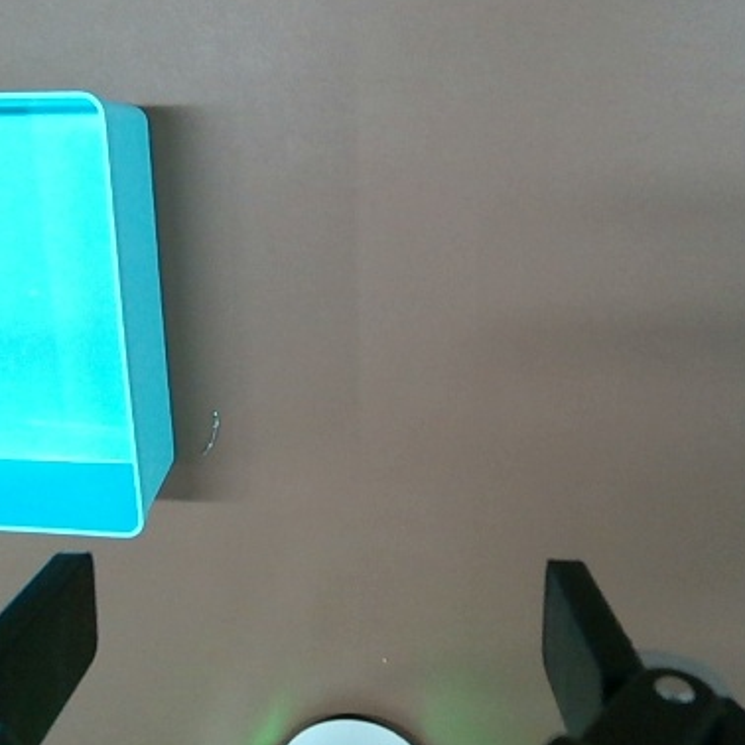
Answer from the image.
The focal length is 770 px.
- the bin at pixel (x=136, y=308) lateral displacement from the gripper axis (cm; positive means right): -16
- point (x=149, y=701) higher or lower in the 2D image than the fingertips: lower
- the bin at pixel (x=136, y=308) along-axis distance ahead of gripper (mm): 400
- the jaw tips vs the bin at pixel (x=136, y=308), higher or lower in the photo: lower
